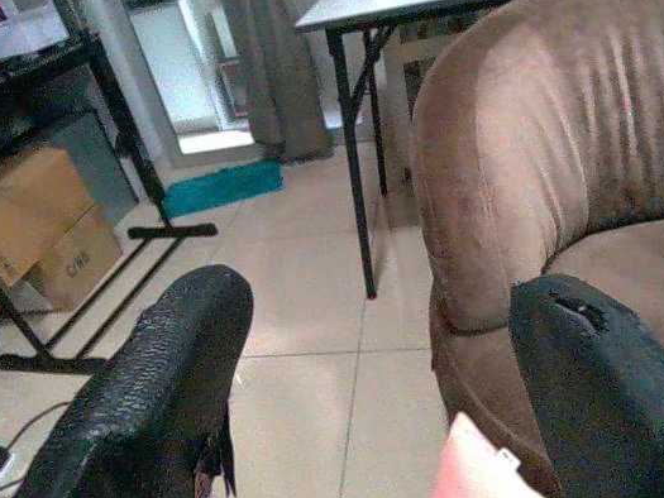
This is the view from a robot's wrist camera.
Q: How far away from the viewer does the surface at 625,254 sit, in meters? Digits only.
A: 0.761
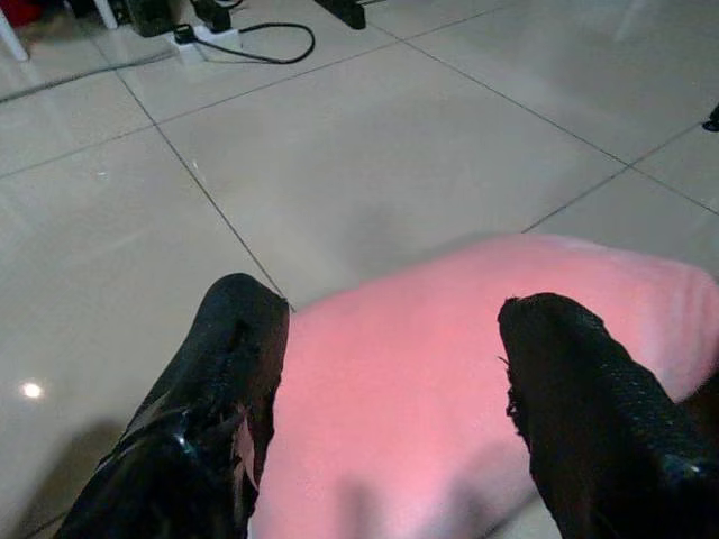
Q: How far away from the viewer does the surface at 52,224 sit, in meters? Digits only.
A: 0.647
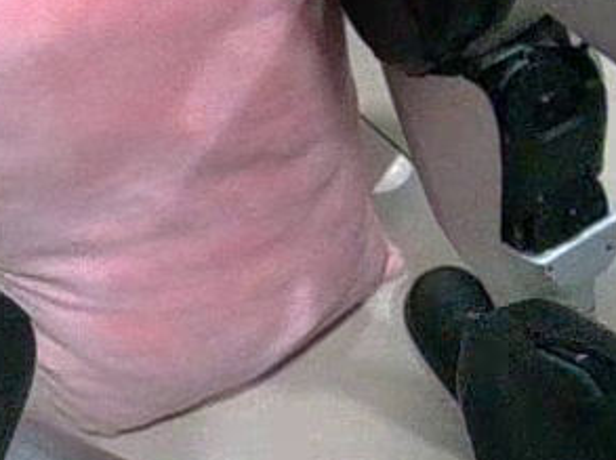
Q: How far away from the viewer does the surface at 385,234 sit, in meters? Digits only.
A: 0.641
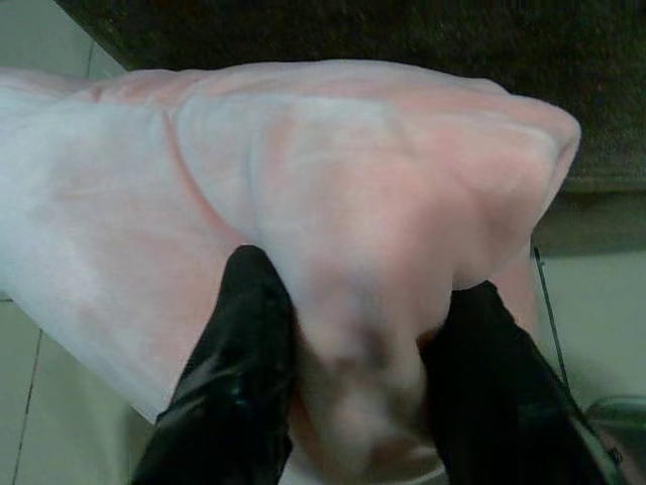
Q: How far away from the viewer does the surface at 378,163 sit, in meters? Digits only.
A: 0.066
